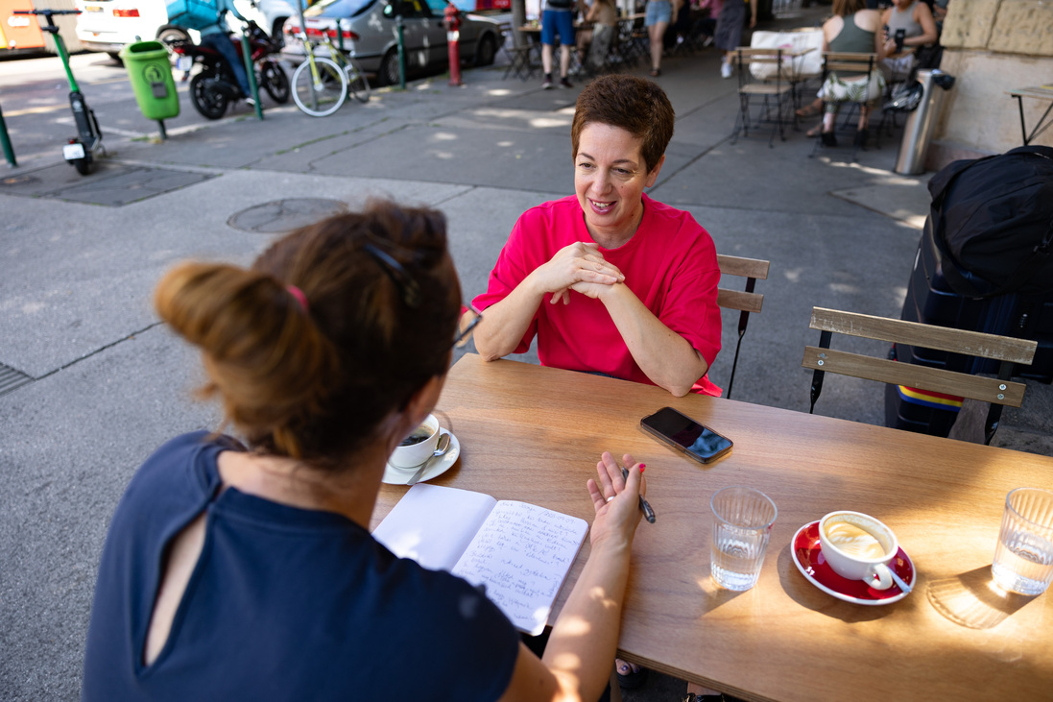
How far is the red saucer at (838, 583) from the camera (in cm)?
129.0
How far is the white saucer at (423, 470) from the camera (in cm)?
160.1
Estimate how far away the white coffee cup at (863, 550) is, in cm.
131.1
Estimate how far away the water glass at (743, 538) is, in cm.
128.1
